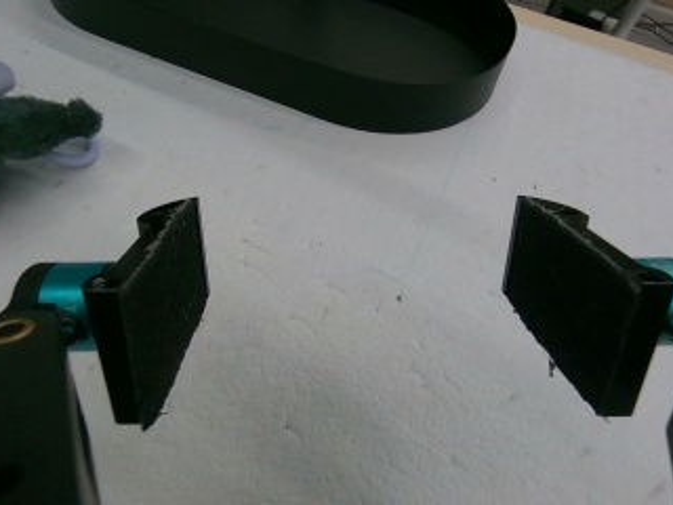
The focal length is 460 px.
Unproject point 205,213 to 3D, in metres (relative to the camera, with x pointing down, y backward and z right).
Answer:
(-0.016, -0.189, -0.055)

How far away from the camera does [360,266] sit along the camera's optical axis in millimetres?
183

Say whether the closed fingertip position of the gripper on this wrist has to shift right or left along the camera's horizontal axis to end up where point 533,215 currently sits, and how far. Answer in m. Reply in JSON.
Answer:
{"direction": "right", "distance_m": 0.039}

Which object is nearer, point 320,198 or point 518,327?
point 518,327

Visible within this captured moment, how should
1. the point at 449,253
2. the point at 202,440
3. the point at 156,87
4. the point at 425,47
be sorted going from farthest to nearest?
the point at 425,47 → the point at 156,87 → the point at 449,253 → the point at 202,440

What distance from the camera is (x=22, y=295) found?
8.1cm

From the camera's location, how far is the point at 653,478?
5.82 inches

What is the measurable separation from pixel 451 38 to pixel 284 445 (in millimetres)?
268

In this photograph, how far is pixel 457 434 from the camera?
0.15m

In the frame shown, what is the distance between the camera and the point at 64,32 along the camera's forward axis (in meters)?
0.25

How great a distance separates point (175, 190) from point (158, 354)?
0.406 ft

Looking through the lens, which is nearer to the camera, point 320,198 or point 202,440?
point 202,440

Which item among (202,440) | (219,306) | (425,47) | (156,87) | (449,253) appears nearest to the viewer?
(202,440)

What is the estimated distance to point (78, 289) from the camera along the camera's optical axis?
82 mm

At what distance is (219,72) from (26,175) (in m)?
0.11

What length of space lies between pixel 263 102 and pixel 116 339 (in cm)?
18.9

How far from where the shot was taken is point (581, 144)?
0.830ft

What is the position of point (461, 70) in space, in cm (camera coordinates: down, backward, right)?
(-10.9, -27.7, 7.5)

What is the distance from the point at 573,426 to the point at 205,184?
0.553 feet

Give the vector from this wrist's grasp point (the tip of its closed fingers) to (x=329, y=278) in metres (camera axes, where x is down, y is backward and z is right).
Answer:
(0.002, -0.065, -0.007)

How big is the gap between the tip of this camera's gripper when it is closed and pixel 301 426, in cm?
5.7

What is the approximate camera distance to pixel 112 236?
175 mm

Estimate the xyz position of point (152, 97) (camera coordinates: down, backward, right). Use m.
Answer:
(-0.079, -0.228, -0.094)

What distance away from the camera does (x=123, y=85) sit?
23.2 centimetres

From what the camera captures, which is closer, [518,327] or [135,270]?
[135,270]

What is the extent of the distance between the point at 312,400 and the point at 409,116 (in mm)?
148

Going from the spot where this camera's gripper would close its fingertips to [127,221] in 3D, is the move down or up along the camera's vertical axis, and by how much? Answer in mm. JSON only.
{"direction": "up", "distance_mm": 21}
